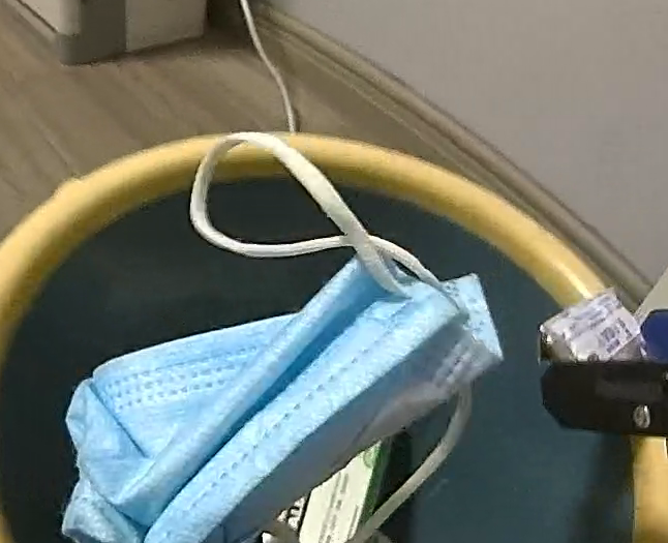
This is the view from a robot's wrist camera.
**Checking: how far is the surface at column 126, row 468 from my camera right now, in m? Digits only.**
0.115

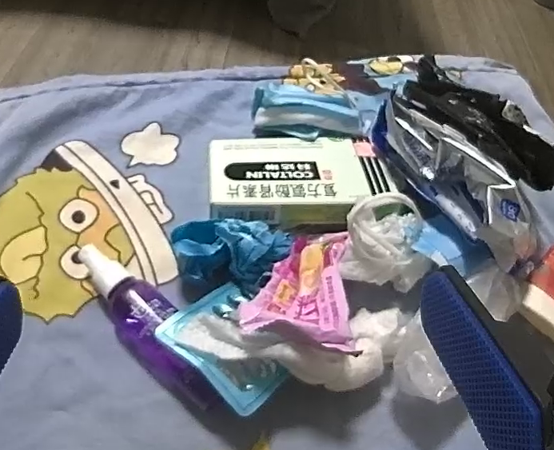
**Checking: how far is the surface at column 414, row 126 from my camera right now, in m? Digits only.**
0.314

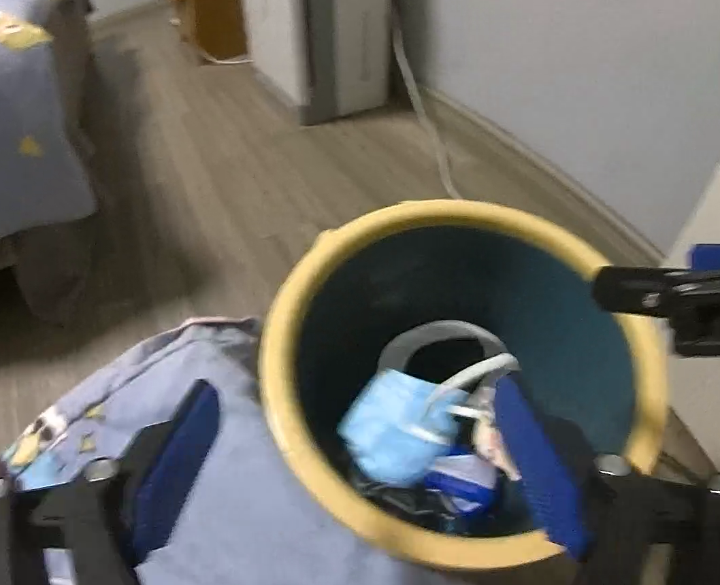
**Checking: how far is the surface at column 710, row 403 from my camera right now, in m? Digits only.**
0.391

